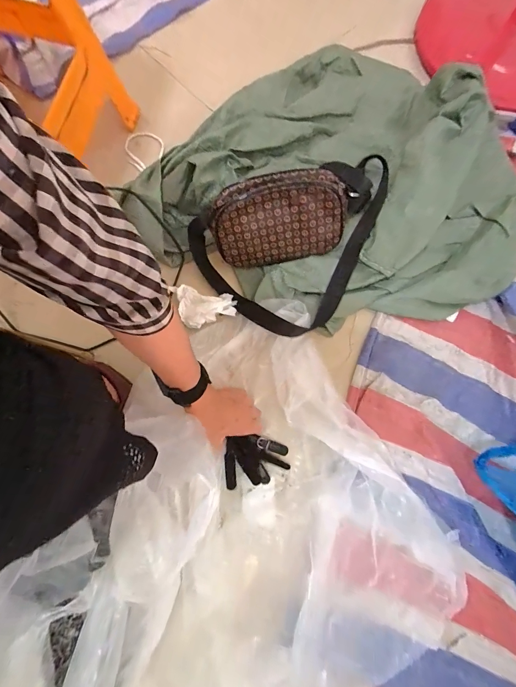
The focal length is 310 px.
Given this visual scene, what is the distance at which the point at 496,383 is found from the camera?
0.58m

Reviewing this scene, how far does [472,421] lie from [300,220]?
1.513ft

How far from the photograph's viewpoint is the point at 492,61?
0.79 m

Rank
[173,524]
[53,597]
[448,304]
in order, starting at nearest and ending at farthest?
[173,524] → [53,597] → [448,304]

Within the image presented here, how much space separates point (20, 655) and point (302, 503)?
0.44 metres

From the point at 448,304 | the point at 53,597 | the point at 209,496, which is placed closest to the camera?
the point at 209,496

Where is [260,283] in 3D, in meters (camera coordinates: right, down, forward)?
(0.005, -0.110, 0.578)

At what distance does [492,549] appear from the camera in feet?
1.58

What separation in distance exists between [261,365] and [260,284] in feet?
0.49

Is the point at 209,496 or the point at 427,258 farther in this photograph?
the point at 427,258

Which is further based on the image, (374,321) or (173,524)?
(374,321)

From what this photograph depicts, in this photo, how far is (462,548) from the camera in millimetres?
502

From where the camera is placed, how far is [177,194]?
0.58 m

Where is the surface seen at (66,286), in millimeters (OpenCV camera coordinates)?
(-139, -42, 227)

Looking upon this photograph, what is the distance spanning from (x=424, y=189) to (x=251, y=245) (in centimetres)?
35.0

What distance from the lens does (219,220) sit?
50.6cm

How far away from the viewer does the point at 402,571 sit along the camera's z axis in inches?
19.19

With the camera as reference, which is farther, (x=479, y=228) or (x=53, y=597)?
(x=479, y=228)

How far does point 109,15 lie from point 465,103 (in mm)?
836

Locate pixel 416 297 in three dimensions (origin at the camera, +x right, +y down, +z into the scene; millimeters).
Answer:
(294, -85, 583)

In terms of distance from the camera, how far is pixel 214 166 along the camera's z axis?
1.748ft

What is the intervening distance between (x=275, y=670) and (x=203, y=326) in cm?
52.9

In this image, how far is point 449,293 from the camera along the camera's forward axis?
1.893 feet
